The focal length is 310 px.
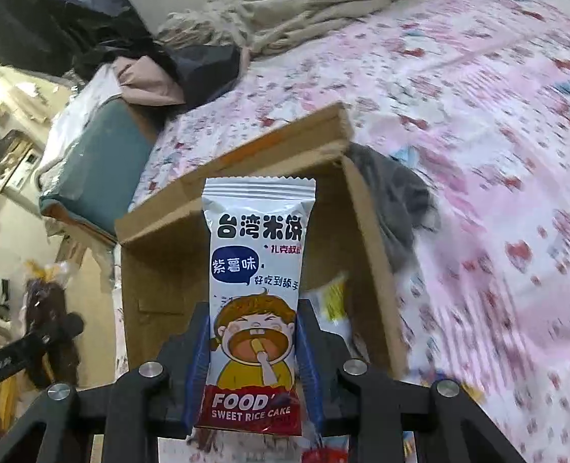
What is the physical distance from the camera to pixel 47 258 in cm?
214.9

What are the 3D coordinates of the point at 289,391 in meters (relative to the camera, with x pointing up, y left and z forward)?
(-0.055, -0.003, 0.098)

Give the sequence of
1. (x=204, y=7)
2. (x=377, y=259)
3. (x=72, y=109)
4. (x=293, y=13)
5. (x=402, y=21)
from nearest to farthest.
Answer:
(x=377, y=259), (x=402, y=21), (x=293, y=13), (x=72, y=109), (x=204, y=7)

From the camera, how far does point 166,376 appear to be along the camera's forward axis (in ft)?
0.231

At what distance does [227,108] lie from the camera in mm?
781

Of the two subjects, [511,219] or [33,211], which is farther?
[33,211]

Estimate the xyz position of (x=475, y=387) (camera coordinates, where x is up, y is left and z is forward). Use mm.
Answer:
(-138, -176, 217)

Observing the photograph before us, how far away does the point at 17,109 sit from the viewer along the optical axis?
2.025 metres

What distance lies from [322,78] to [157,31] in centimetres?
81.1

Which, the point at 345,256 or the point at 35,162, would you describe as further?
the point at 35,162

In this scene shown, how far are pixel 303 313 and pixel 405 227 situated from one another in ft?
0.799

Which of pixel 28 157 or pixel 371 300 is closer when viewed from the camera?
pixel 371 300

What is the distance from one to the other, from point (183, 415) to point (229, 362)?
1.45 inches

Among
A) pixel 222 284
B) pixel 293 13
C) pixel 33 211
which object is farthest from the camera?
pixel 33 211

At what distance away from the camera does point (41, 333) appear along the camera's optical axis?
169 millimetres

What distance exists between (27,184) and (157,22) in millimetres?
2073

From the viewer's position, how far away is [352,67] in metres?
0.573

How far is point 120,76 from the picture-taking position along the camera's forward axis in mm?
834

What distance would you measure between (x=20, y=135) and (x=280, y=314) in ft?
11.102

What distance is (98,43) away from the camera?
2.664ft

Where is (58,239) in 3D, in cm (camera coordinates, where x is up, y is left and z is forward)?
(-7.1, 206.0, 230.9)

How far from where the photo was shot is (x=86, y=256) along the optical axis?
1929 mm

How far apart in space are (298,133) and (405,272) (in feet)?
0.756
